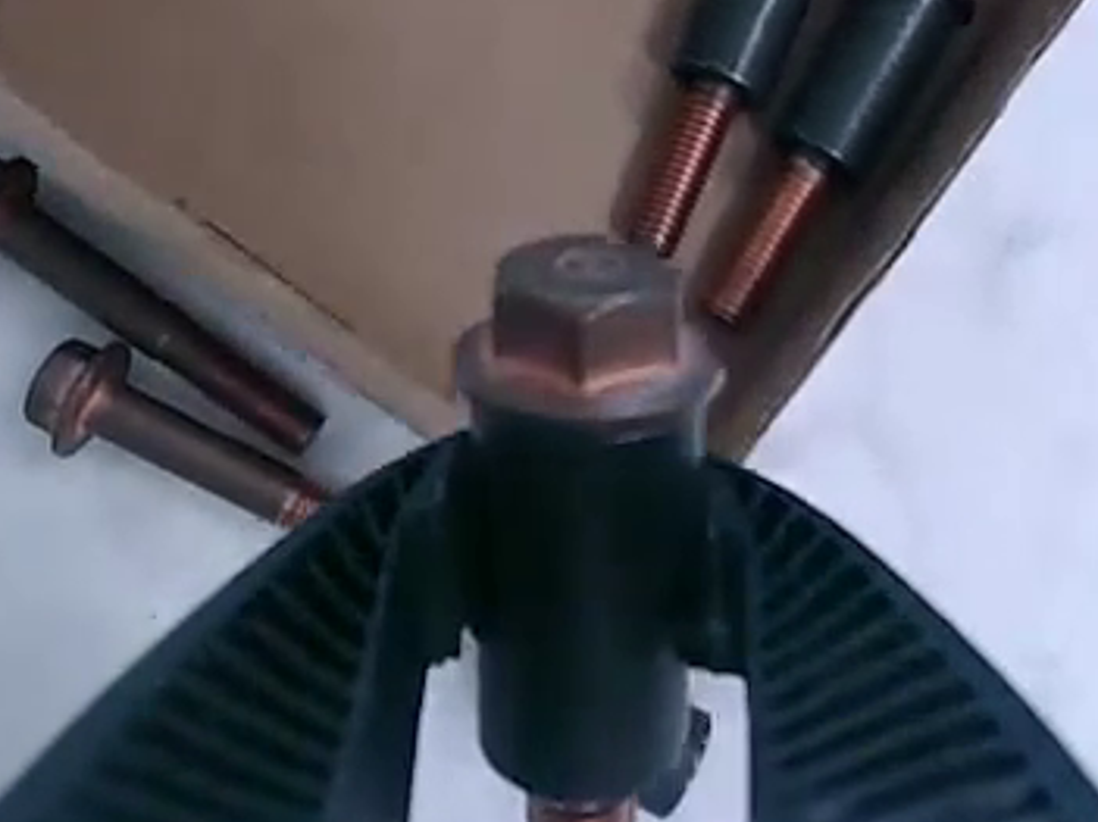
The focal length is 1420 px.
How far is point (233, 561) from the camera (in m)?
0.25
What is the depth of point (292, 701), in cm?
9.6
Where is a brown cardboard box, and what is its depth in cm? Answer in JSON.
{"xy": [339, 73], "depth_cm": 26.1}
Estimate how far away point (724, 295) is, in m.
0.25
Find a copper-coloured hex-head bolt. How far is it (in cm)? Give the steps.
Position in the image: (82, 395)
Edges: (31, 380), (284, 462)
Apparent size = √((284 − 31)² + (462 − 380)²) = 266 px
True size ≈ 4.4 cm
Distance from the camera = focal length × true size ÷ apparent size = 1420 × 4.4 ÷ 266 = 23.5 cm
